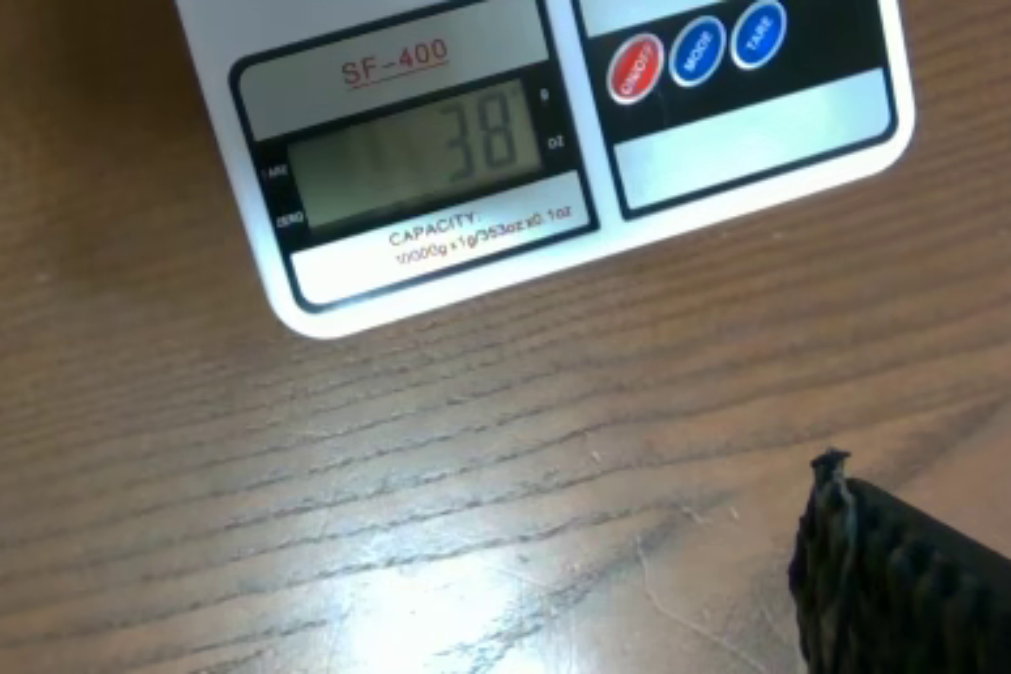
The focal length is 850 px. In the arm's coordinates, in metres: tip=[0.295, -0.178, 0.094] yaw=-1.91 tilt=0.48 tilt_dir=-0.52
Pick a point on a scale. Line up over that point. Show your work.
Scale: at (539, 3)
Spot straight below the gripper: (351, 381)
Error right in the picture ~ 0.037 m
Error up in the picture ~ 0.082 m
Picture right, in the arm's axes = (cos(yaw), sin(yaw)) = (cos(-1.91), sin(-1.91)) = (-0.333, -0.943)
Picture up, in the arm's axes = (-sin(yaw), cos(yaw)) = (0.943, -0.333)
Move = error right * picture right + error up * picture up = 0.037 * (-0.333, -0.943) + 0.082 * (0.943, -0.333) = (0.065, -0.062) m
Target = tip + move = (0.295, -0.178) + (0.065, -0.062) = (0.360, -0.240) m
Distance to move = sqrt(0.065**2 + (-0.062)**2) = 0.090 m
Lined up before the move (within 0.02 m)? 0.090 >= 0.02, so no
